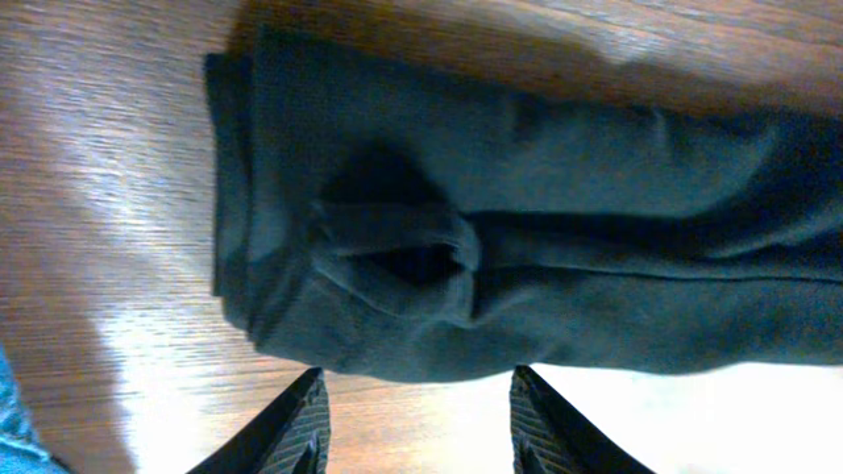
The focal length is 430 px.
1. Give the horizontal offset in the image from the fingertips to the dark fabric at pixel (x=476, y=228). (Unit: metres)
0.016 metres right to line up with the dark fabric at pixel (x=476, y=228).
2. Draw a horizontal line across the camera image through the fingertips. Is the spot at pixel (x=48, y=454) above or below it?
In the camera image, the spot at pixel (x=48, y=454) is below the fingertips.
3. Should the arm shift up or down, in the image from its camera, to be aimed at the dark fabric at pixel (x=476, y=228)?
Looks like up.
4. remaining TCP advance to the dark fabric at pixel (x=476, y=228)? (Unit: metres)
Roughly 0.040 metres ahead of the tips.
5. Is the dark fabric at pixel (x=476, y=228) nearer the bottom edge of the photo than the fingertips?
No.
